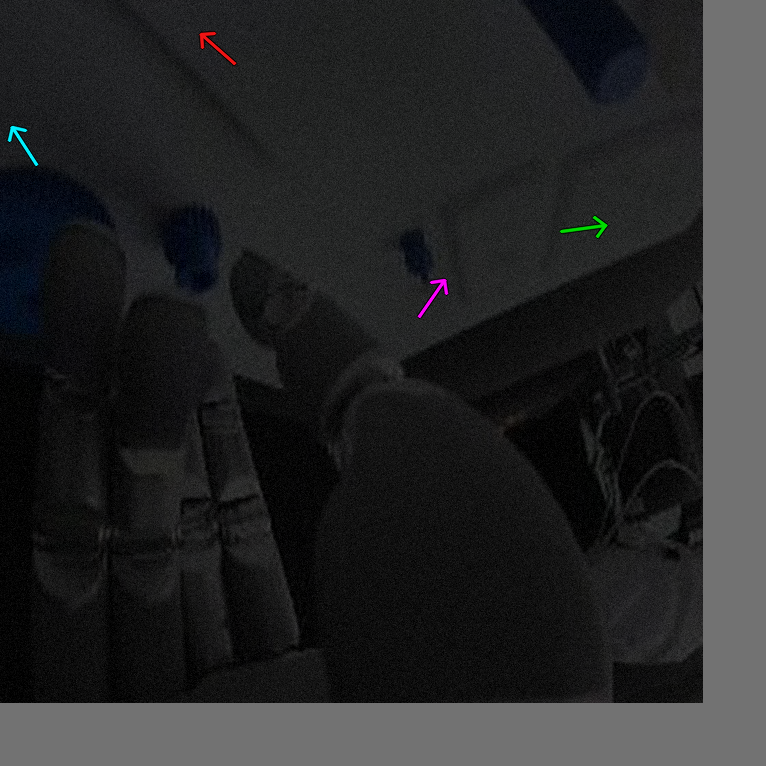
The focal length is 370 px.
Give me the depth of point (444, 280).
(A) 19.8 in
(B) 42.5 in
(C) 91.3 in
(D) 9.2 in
(D) 9.2 in
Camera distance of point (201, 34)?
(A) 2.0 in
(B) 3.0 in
(B) 3.0 in
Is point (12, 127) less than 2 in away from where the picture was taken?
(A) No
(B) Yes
(A) No
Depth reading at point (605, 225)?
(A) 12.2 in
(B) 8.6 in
(B) 8.6 in
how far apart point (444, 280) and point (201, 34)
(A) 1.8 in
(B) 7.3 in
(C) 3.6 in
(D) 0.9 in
(B) 7.3 in
